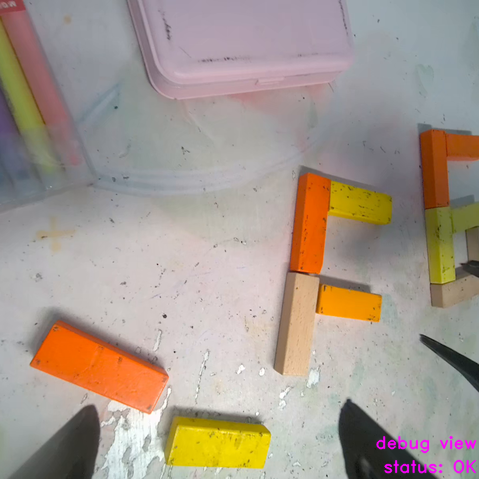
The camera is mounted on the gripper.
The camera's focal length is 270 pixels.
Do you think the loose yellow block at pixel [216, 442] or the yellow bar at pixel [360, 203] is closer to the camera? the loose yellow block
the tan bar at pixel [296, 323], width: 3.4 centimetres
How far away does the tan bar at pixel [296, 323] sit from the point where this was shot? 24.8 centimetres
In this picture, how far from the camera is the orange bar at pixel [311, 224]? 25.4 centimetres
